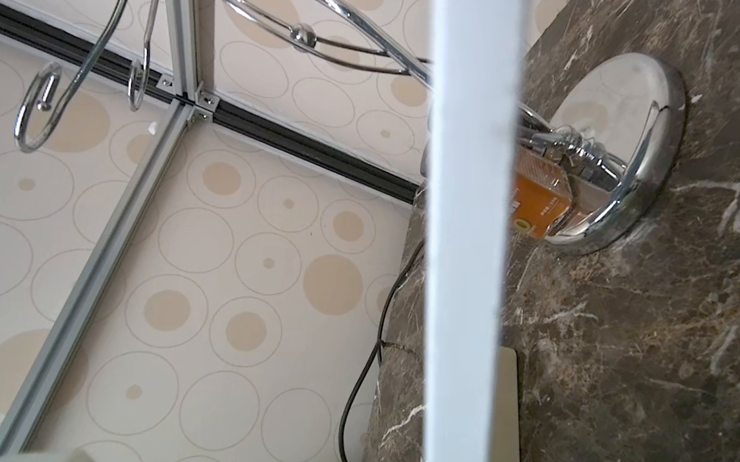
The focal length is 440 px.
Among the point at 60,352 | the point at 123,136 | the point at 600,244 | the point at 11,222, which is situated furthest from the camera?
the point at 123,136

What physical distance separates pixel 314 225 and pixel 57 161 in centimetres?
37.7

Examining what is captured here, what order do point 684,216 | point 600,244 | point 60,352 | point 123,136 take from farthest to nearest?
point 123,136, point 60,352, point 600,244, point 684,216

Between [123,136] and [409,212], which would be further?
[409,212]

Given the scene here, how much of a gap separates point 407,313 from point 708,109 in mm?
482

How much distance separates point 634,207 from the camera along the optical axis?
0.859ft

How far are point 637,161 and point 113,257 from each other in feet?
2.255

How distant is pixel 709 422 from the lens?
17.8cm

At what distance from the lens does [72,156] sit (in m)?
0.762

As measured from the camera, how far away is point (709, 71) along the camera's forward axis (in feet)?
0.812

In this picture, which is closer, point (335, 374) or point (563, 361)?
point (563, 361)

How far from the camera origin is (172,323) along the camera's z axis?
711mm

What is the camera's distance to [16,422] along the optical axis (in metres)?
0.605

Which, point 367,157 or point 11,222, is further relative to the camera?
point 367,157

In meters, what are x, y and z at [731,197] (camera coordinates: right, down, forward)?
(0.191, -0.017, 0.205)

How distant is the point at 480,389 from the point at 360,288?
0.779 m

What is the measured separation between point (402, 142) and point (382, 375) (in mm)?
383

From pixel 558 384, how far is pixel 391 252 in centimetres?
58.4

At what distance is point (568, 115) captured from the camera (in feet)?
1.153

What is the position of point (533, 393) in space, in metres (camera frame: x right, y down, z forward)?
(0.125, 0.114, 0.311)

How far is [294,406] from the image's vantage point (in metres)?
0.713

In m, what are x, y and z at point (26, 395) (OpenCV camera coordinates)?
(-0.411, 0.191, 0.612)

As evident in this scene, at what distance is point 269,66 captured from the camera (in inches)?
29.51
